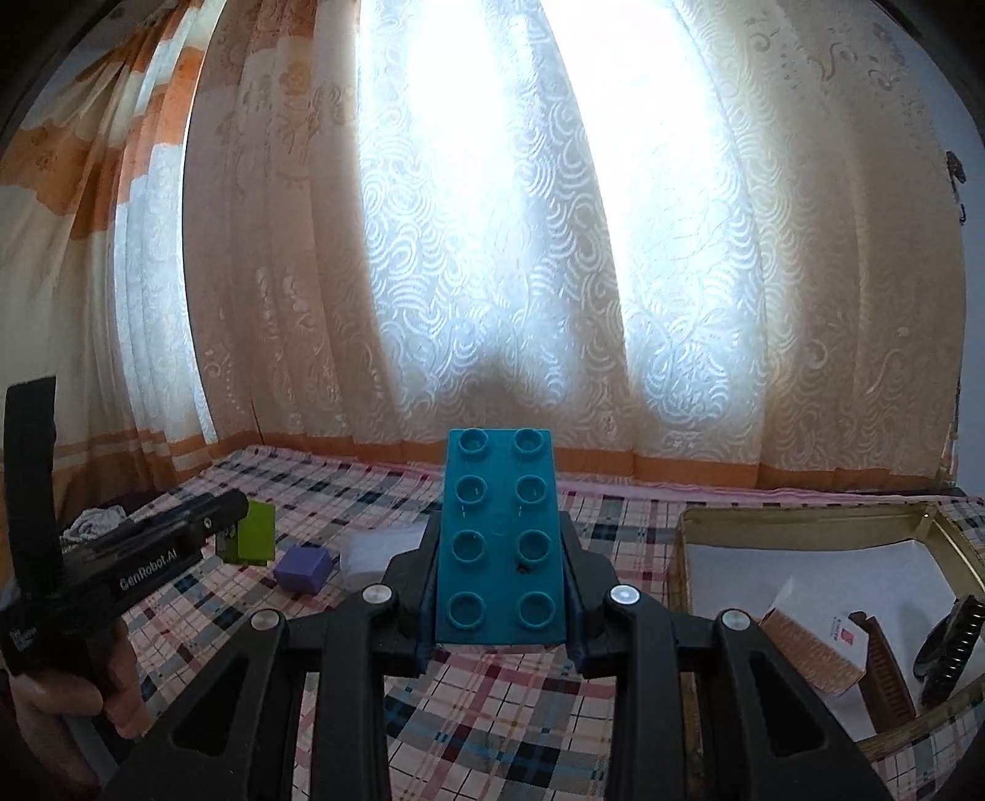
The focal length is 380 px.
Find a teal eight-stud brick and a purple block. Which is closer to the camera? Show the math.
Teal eight-stud brick: pixel (499, 541), depth ≈ 9.2 cm
Purple block: pixel (302, 568), depth ≈ 25.2 cm
Depths: 9.2 < 25.2
Answer: teal eight-stud brick
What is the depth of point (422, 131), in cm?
31.8
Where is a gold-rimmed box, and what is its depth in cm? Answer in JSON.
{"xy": [800, 514], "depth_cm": 22.2}
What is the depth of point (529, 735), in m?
0.15
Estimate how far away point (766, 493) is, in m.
0.32
